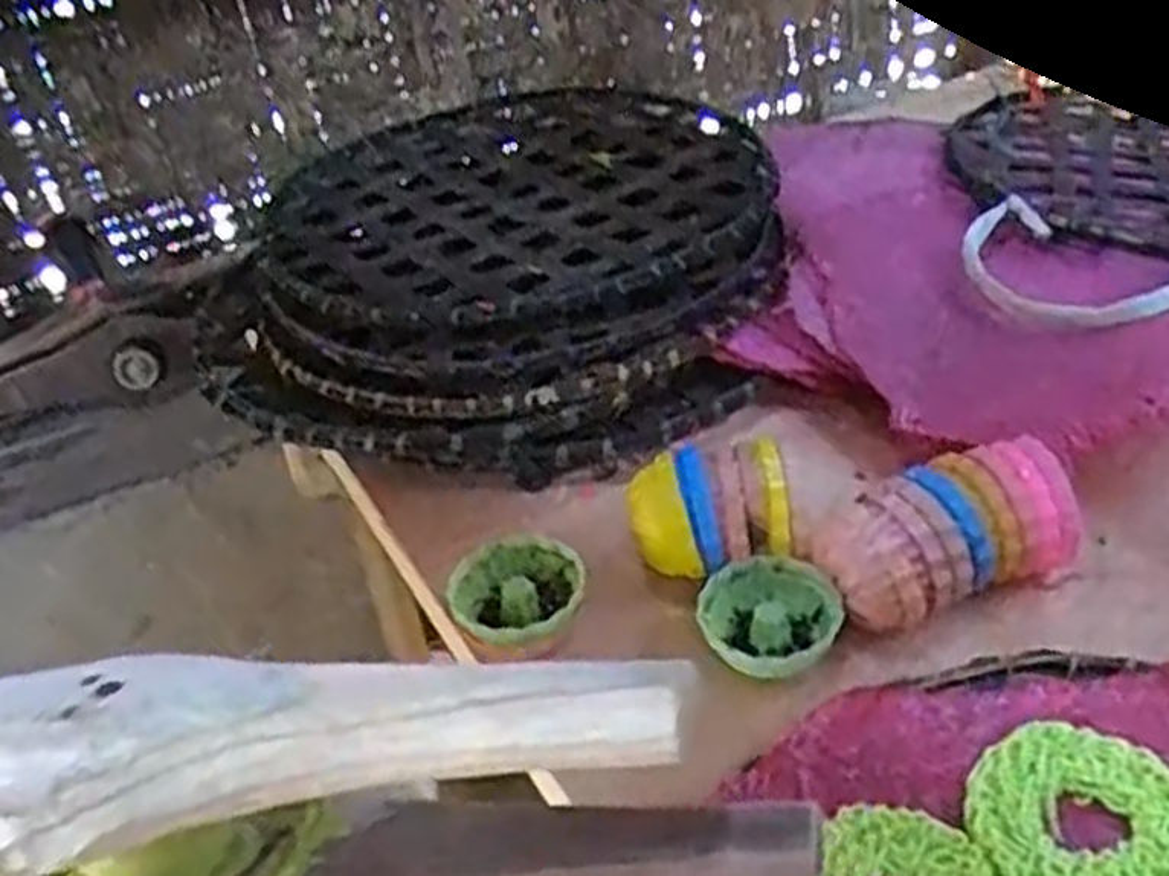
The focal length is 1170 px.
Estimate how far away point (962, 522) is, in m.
0.497
